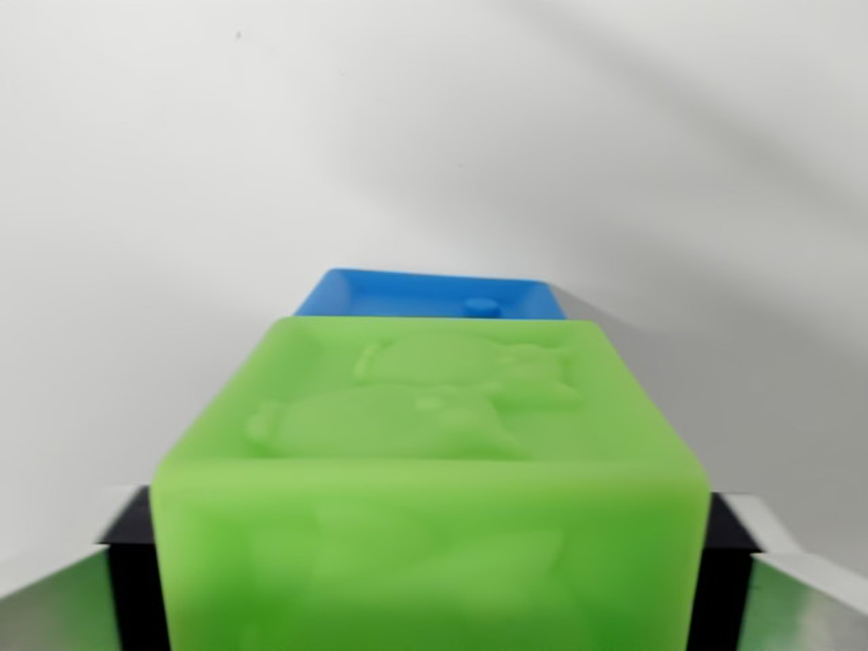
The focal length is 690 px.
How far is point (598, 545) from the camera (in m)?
0.075
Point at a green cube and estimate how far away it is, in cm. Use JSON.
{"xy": [396, 484], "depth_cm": 7.2}
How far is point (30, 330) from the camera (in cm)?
16.6
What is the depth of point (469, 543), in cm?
7.4
